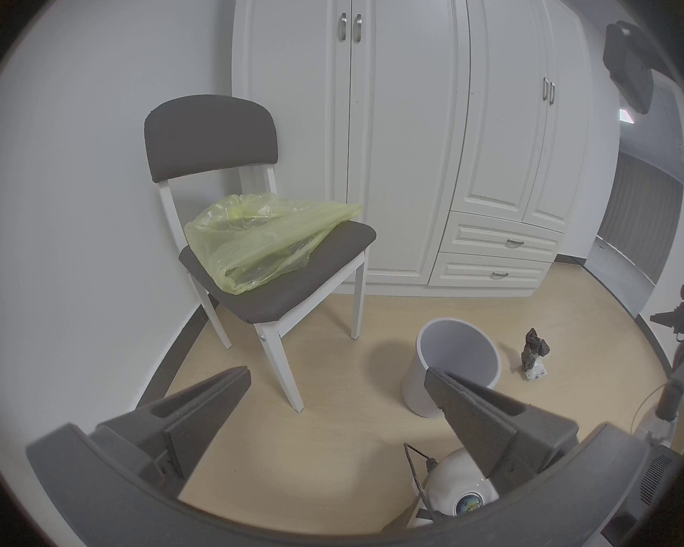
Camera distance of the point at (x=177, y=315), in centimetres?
59 cm
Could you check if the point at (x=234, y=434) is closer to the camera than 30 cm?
No
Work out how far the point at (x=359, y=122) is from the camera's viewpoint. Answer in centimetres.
52 cm
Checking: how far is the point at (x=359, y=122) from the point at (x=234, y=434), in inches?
40 in
